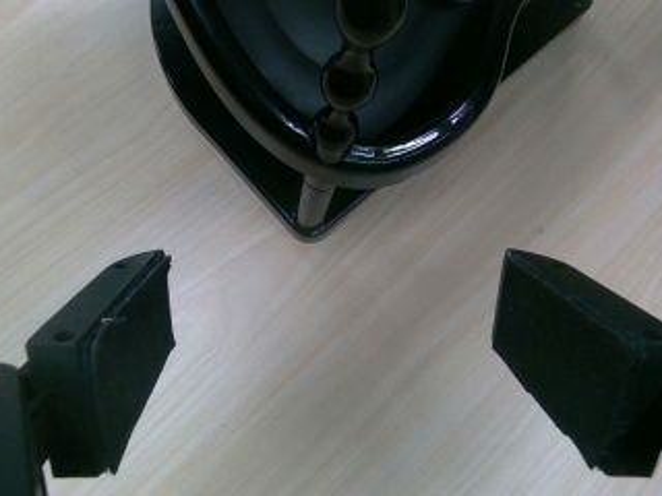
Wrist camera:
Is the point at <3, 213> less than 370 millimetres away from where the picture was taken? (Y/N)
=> Y.
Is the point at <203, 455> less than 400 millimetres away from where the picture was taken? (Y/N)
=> Y.
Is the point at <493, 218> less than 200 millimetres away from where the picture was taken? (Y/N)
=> N.
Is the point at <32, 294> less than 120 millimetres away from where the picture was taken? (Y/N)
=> N.
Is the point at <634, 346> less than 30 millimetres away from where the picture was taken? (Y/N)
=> N.
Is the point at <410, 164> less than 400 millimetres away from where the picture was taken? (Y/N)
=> Y.
